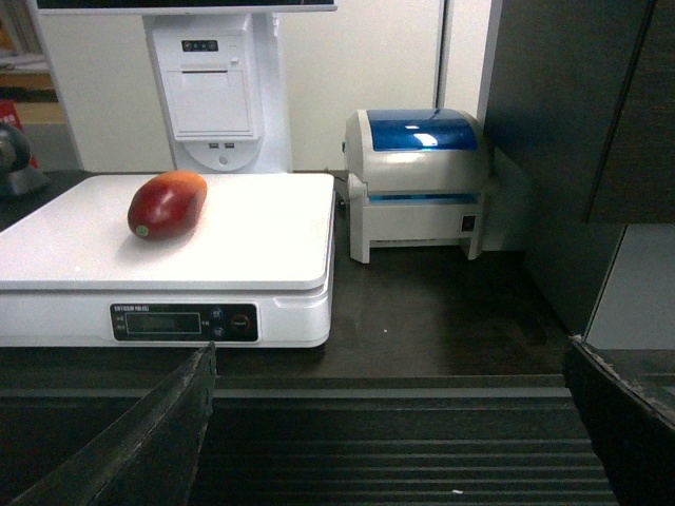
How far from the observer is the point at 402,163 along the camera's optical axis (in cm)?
49.5

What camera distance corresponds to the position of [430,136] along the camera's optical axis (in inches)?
19.83

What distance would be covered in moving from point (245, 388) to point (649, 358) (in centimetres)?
37.7

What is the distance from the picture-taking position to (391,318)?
18.16 inches

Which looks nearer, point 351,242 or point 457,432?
point 457,432

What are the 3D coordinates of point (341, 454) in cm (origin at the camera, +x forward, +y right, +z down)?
(43.2, -0.3, 19.4)

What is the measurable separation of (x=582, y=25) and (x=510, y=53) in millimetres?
142

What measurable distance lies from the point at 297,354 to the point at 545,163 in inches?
10.86

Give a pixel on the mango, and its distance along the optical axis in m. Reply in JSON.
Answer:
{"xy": [167, 206], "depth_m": 0.398}

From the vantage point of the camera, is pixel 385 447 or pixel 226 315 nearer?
pixel 226 315

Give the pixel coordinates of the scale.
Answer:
[254,237]

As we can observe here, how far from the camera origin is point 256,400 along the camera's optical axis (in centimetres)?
39.7

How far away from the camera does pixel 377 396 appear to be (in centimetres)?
39.6

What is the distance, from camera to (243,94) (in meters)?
0.59

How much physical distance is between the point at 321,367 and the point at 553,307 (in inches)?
10.49

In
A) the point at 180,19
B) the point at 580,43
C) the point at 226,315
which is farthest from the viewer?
the point at 180,19

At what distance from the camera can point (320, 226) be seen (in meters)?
0.46

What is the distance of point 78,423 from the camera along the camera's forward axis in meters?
0.40

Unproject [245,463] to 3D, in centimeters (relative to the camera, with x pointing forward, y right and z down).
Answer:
(43.4, -10.1, 20.4)
